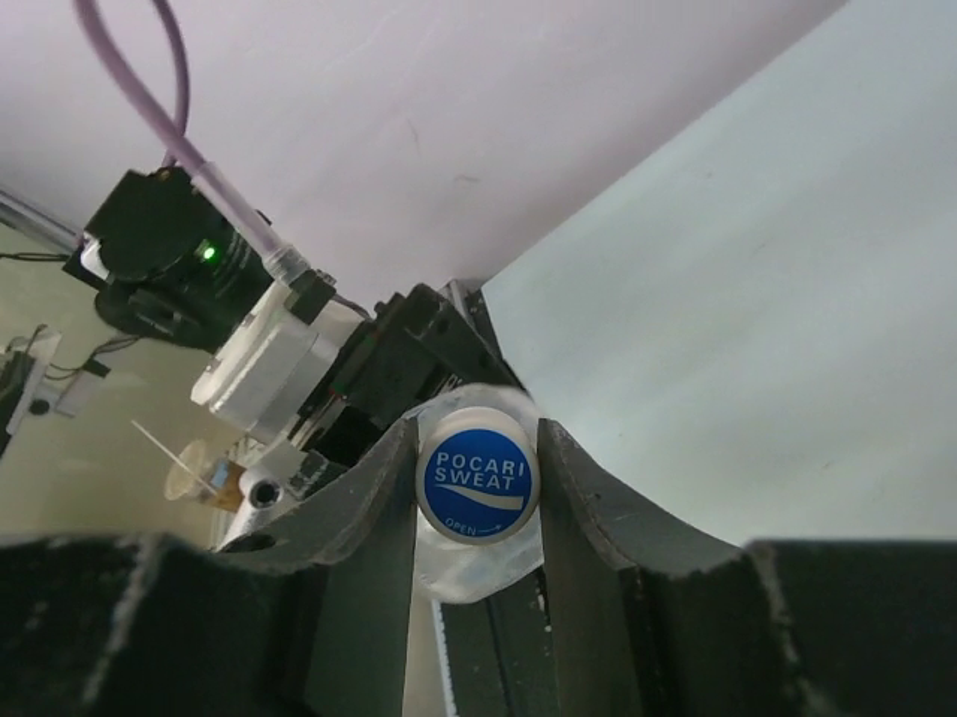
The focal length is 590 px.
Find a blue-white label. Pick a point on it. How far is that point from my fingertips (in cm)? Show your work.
Where the fingertips would meet: at (480, 428), depth ~ 14.9 cm
Blue-white label: at (476, 486), depth ~ 12.9 cm
Forward = object depth - fingertip depth = 12.9 - 14.9 = -2.0 cm
Right of the fingertips ~ -0.1 cm
Down from the fingertips ~ 1.1 cm
Distance = sqrt(forward**2 + right**2 + down**2) = sqrt((-2.0)**2 + (-0.1)**2 + 1.1**2) = 2.3 cm
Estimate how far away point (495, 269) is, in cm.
92.3
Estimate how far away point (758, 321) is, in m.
0.550
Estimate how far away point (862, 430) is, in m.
0.448
